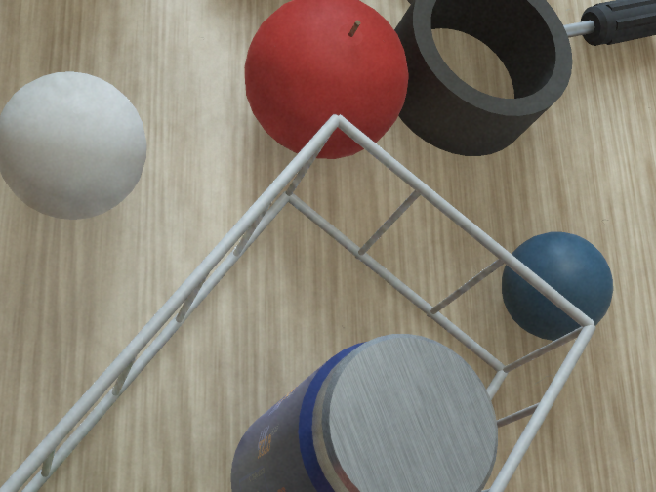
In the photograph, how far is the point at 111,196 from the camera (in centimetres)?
40.9

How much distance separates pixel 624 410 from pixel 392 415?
0.778ft

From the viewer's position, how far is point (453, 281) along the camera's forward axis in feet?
1.625

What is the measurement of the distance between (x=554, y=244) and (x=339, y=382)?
196 millimetres

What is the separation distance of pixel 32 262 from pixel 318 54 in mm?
165

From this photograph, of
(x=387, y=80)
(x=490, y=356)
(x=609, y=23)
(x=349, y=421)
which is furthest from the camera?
(x=609, y=23)

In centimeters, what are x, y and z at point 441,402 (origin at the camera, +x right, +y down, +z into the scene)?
(3.9, 5.4, 31.6)

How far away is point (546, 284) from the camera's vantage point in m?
0.406

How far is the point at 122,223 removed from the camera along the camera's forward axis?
0.450 m

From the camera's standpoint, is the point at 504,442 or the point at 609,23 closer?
the point at 504,442

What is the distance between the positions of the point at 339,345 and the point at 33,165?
6.71 inches

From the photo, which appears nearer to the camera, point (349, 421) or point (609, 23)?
point (349, 421)

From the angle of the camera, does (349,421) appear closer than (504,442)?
Yes

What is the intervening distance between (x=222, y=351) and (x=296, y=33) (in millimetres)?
156

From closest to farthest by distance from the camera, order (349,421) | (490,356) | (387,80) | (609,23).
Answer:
1. (349,421)
2. (387,80)
3. (490,356)
4. (609,23)

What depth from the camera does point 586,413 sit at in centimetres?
49.1

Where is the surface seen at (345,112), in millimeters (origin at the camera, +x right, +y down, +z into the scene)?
(8, -63, 438)

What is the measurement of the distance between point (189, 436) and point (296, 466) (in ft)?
0.371

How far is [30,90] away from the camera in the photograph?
1.303 ft

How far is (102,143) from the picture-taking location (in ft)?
1.291

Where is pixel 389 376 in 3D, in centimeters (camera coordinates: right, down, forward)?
(2.1, 4.5, 31.4)

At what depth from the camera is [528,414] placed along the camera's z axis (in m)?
0.399

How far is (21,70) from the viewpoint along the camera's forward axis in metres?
0.463
